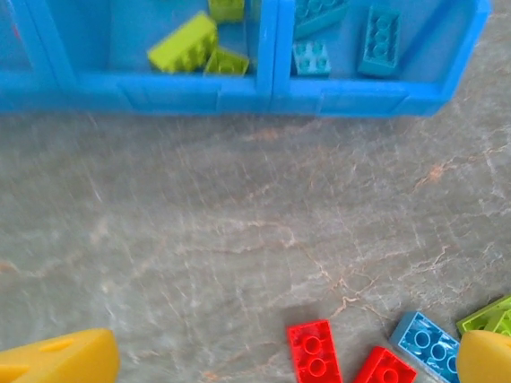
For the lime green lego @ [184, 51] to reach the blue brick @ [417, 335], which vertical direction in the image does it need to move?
Down
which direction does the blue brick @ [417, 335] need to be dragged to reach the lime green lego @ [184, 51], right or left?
Left
